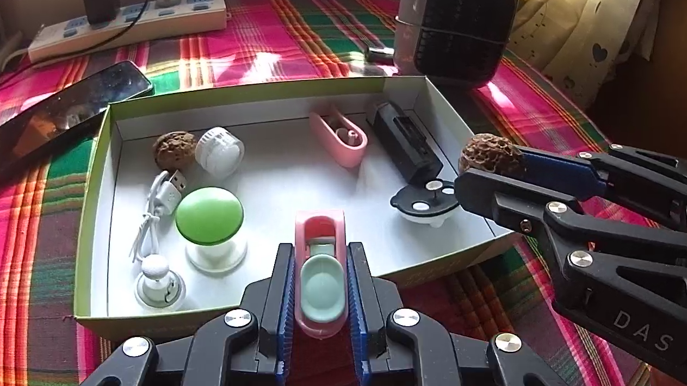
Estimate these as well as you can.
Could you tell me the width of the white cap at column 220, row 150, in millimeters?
29
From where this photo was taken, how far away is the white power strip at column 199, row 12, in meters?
0.333
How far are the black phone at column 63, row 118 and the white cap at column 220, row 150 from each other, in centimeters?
15.4
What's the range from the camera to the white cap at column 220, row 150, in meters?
0.191
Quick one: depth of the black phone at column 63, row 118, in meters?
0.213
